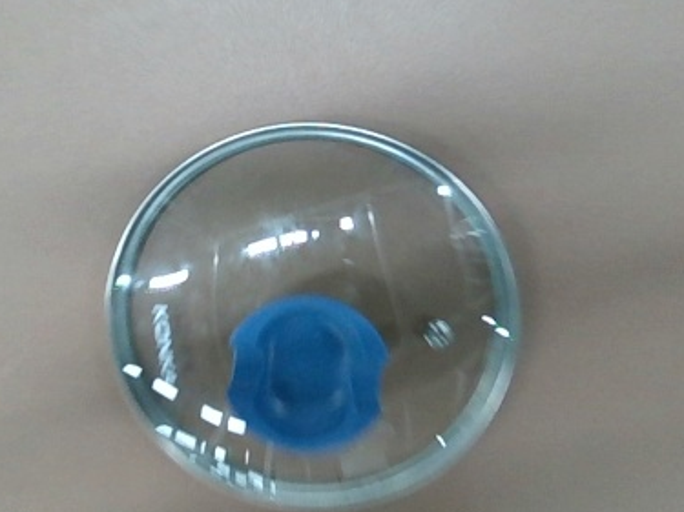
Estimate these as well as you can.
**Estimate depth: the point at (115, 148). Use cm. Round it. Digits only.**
27

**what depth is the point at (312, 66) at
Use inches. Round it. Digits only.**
10

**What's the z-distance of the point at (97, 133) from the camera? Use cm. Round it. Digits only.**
27

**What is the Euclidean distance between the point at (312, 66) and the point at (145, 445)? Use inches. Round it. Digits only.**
7

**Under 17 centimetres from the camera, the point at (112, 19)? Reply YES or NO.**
NO

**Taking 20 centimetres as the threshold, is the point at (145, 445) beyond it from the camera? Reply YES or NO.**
YES

